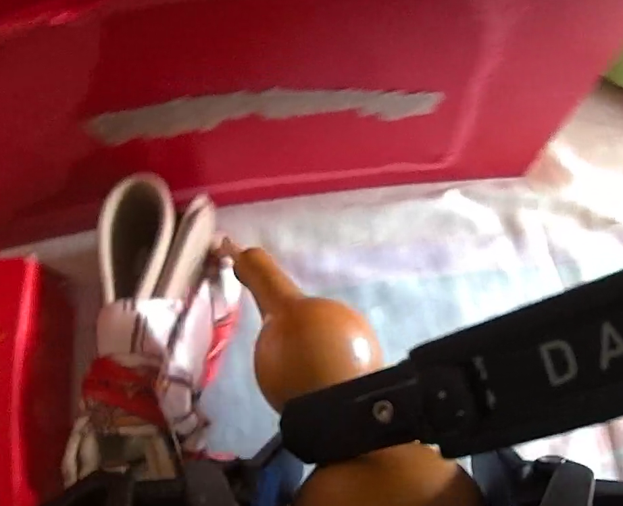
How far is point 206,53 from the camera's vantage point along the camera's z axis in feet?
0.404

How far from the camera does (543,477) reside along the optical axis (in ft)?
0.287

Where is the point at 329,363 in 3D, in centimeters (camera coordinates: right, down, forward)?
(0.4, 2.9, 12.8)

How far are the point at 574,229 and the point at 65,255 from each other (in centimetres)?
22.9

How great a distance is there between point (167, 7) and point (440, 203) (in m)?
0.153

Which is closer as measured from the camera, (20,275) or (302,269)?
(20,275)

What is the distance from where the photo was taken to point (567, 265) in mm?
211

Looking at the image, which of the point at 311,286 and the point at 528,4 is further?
the point at 311,286

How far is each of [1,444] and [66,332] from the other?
5.4cm

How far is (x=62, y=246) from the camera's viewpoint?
0.188 metres

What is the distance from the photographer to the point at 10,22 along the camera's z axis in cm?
9.3

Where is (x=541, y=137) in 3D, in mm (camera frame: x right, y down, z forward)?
(95, -51, 191)

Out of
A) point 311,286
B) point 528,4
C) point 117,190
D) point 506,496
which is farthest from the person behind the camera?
point 311,286

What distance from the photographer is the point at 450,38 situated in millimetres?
134

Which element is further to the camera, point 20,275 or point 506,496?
point 20,275

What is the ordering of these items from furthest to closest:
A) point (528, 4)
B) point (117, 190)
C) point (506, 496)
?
1. point (117, 190)
2. point (528, 4)
3. point (506, 496)

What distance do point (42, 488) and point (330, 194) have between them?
0.162 m

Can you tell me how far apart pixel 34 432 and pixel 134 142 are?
9.7 cm

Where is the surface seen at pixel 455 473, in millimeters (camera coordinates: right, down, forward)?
(32, 50, 103)

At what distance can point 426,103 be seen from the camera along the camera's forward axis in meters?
0.161

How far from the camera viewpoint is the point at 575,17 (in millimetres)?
126

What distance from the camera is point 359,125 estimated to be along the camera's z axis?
0.550ft

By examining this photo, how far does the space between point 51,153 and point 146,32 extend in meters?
0.055
